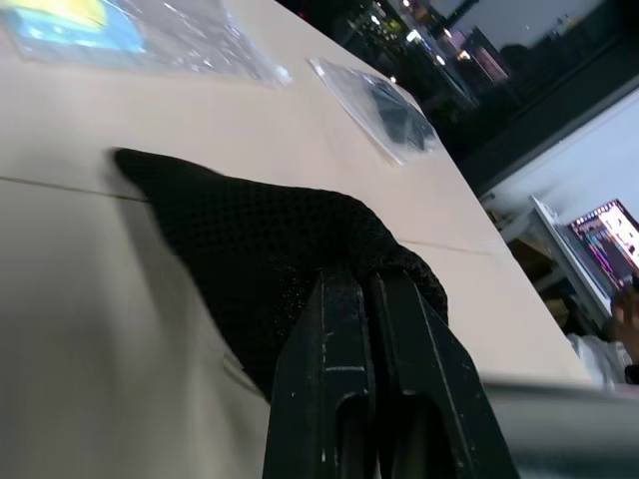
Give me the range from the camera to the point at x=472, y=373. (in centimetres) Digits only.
6.1
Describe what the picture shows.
A dark gripper pinches a black textured cloth item over a pale tabletop with clear plastic bags on it, while a lit screen and part of a person are visible at the right.
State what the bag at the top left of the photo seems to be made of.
It seems to be made of clear plastic.
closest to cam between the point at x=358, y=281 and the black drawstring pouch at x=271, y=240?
point at x=358, y=281
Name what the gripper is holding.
A piece of black fabric
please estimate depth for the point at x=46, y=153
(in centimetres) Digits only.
18.0
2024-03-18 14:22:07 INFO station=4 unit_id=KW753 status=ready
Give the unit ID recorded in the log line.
KW753
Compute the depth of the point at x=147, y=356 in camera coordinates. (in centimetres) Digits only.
15.8
